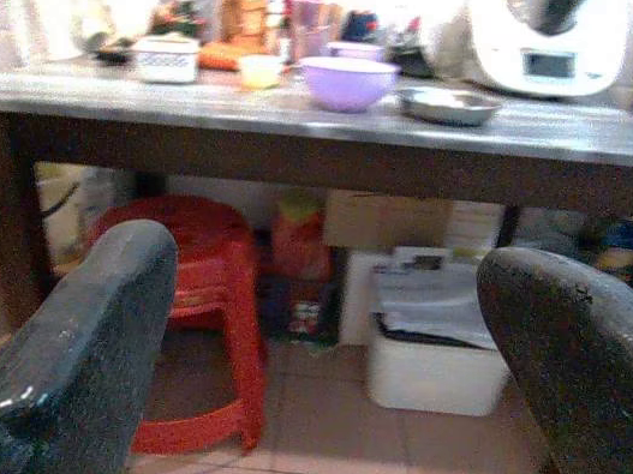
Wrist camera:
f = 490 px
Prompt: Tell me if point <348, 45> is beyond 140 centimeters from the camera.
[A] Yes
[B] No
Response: B

